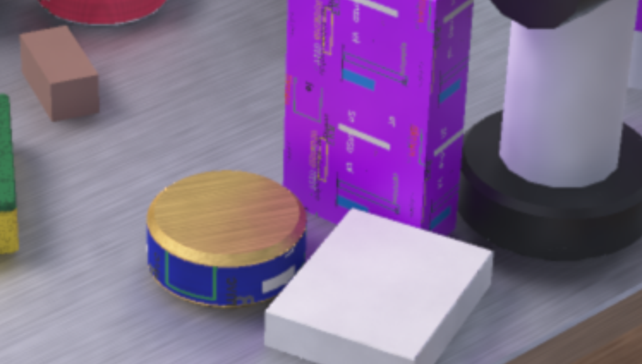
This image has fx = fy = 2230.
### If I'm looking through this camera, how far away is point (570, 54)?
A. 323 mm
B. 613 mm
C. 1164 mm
C.

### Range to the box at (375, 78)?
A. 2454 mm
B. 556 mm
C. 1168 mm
C.

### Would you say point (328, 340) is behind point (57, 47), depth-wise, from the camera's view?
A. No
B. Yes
A.

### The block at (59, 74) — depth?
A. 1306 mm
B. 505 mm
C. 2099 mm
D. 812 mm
A.

